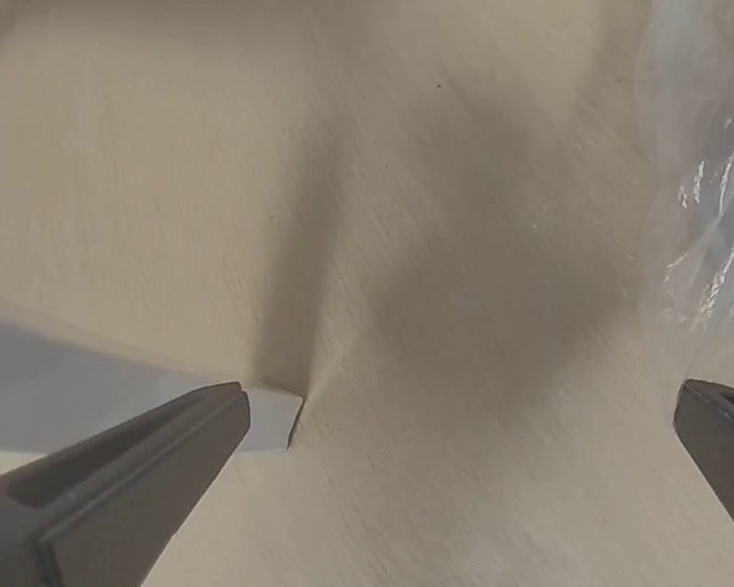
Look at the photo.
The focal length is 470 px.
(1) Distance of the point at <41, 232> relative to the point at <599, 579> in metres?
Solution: 0.359
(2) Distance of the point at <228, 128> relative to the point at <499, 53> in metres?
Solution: 0.176
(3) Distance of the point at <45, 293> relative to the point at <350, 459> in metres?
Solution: 0.207
